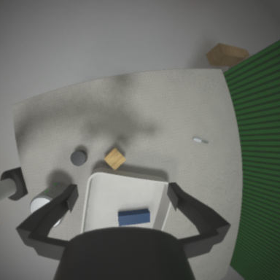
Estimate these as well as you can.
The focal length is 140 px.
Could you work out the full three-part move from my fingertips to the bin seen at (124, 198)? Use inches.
About 0.2 inches to the right, 5.2 inches down and 6.8 inches forward.

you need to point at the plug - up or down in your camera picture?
Up, as the camera sees it.

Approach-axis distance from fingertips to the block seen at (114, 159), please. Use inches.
Around 6.4 inches to go.

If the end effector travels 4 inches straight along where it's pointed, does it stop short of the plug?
yes

